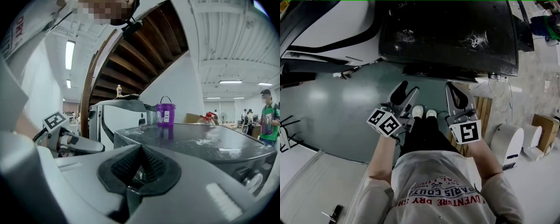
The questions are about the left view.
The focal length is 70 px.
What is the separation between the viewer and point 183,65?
128.9cm

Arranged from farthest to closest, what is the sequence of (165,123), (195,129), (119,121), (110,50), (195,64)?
(195,64) > (110,50) > (119,121) > (165,123) > (195,129)

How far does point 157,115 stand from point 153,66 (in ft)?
4.771

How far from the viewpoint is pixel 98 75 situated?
1.014 m

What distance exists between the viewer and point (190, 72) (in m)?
1.225

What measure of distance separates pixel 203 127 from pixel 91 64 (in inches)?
84.97

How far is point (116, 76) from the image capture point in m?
1.229

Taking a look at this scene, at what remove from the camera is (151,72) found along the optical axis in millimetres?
1531

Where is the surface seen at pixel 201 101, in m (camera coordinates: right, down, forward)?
(1.327, -0.224, 1.154)

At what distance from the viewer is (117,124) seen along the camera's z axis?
562 millimetres

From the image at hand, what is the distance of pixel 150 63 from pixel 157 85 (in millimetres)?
563

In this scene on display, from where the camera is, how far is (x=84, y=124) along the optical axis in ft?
3.897

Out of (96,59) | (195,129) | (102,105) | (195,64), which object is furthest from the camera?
(195,64)

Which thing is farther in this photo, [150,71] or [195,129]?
[150,71]

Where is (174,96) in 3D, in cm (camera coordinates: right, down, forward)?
(79.3, -37.0, 146.3)

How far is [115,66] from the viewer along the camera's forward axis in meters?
1.084

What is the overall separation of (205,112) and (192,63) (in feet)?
15.446

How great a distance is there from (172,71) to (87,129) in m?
2.369

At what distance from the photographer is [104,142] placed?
57.5 centimetres

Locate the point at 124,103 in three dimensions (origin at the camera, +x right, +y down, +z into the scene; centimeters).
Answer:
(-13.9, -7.3, 59.9)

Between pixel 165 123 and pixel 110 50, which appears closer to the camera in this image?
pixel 165 123

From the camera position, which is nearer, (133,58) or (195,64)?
(133,58)

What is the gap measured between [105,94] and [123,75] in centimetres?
61.5
